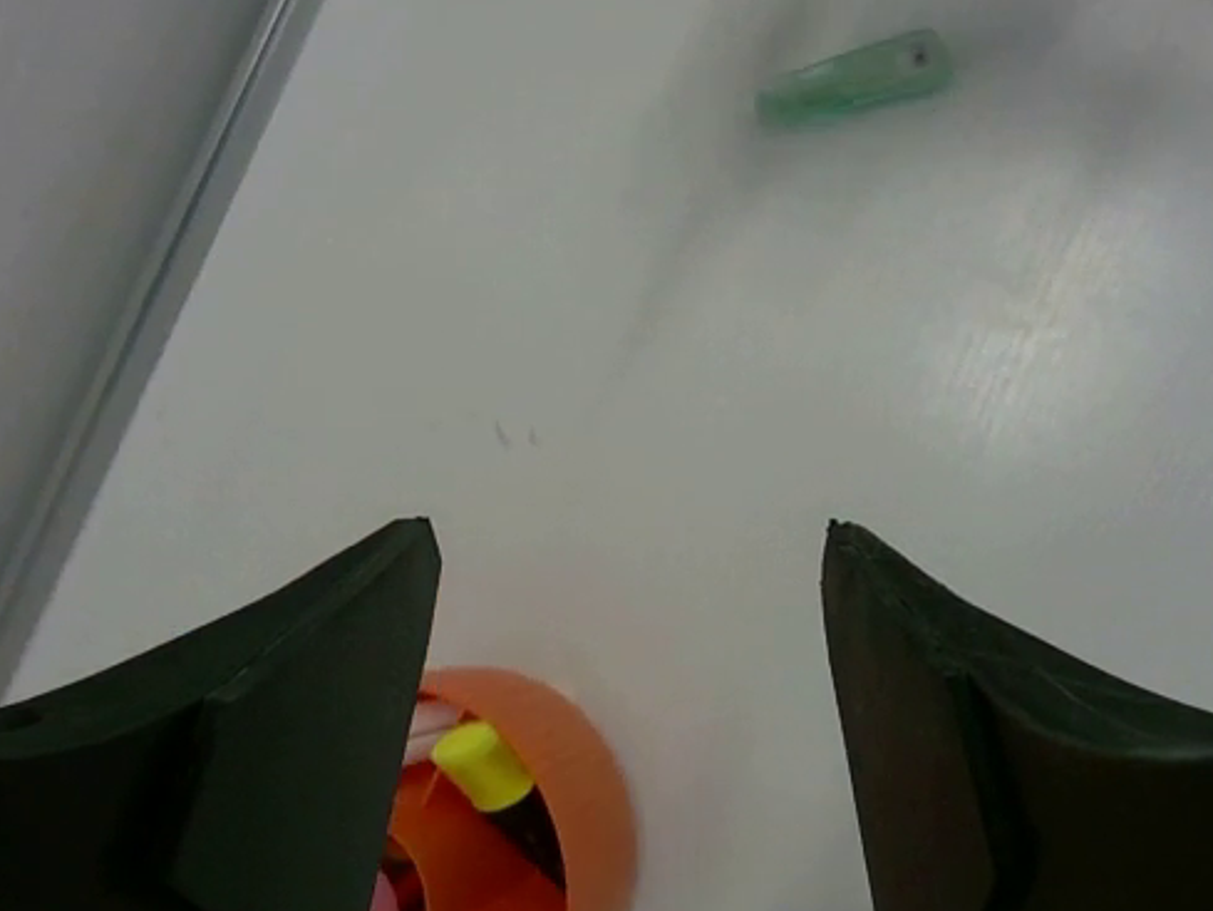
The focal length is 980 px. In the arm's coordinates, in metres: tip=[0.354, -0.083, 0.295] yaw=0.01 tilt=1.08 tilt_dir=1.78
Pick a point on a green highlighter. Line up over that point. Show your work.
Green highlighter: at (899, 68)
Spot straight below the gripper: (884, 577)
Error right in the picture ≈ 0.019 m
Error up in the picture ≈ 0.222 m
Picture right, in the arm's axes = (cos(yaw), sin(yaw)) = (cos(0.01), sin(0.01)) = (1.000, 0.010)
Picture up, in the arm's axes = (-sin(yaw), cos(yaw)) = (-0.010, 1.000)
Move = error right * picture right + error up * picture up = 0.019 * (1.000, 0.010) + 0.222 * (-0.010, 1.000) = (0.017, 0.222) m
Goal = tip + move = (0.354, -0.083) + (0.017, 0.222) = (0.371, 0.139) m
Distance to move = sqrt(0.017^2 + 0.222^2) = 0.223 m
Lined up before the move (within 0.02 m)? 0.223 >= 0.02, so no
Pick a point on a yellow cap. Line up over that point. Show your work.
Yellow cap: at (470, 755)
Spot straight below the gripper: (884, 577)
Error right in the picture ≈ -0.133 m
Error up in the picture ≈ -0.063 m
Picture right, in the arm's axes = (cos(yaw), sin(yaw)) = (cos(0.01), sin(0.01)) = (1.000, 0.010)
Picture up, in the arm's axes = (-sin(yaw), cos(yaw)) = (-0.010, 1.000)
Move = error right * picture right + error up * picture up = -0.133 * (1.000, 0.010) + (-0.063) * (-0.010, 1.000) = (-0.132, -0.064) m
Goal = tip + move = (0.354, -0.083) + (-0.132, -0.064) = (0.222, -0.147) m
Distance to move = sqrt((-0.132)^2 + (-0.064)^2) = 0.147 m
Lined up before the move (within 0.02 m)? 0.147 >= 0.02, so no
